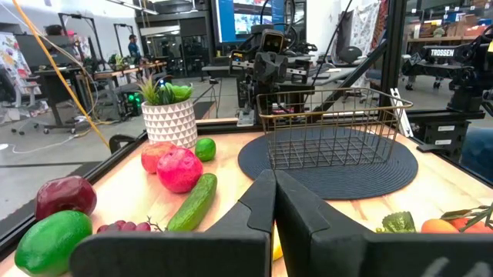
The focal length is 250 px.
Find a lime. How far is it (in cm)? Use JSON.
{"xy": [206, 145], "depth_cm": 56.8}
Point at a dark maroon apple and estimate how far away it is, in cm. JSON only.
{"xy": [67, 193], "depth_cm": 36.4}
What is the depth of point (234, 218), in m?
0.06
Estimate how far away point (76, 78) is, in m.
4.20
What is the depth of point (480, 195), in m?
0.38
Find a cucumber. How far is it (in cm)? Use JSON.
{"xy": [186, 220], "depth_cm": 33.5}
